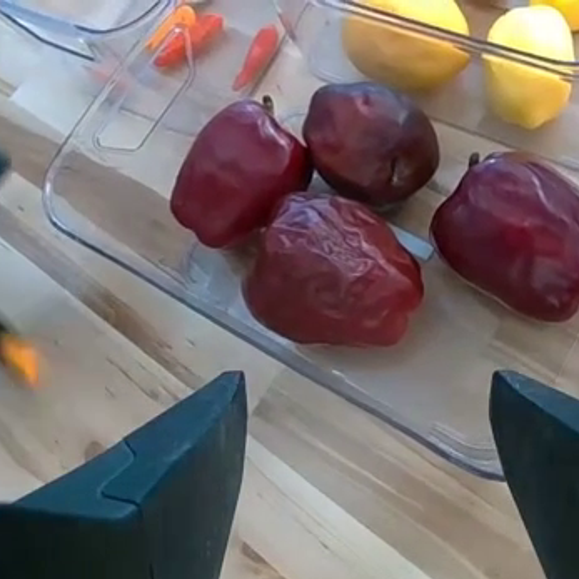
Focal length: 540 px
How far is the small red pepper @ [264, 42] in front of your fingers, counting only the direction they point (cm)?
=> About 33.1 cm along the axis.
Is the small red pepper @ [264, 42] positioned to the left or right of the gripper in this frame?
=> Should be left.
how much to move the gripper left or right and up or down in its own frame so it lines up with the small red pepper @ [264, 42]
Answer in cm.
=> Move 5.8 cm left and 9.3 cm up.
